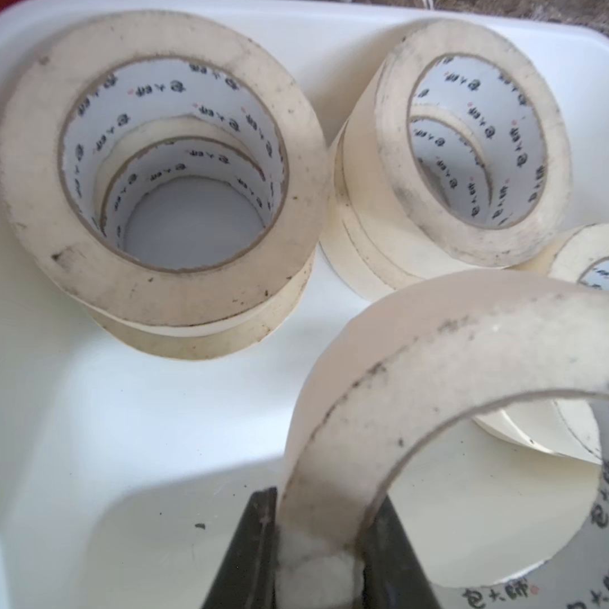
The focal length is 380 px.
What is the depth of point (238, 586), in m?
0.065
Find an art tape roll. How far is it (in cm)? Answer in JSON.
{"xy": [155, 99], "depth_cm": 16.2}
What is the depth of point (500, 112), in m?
0.201
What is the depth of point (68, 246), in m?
0.125
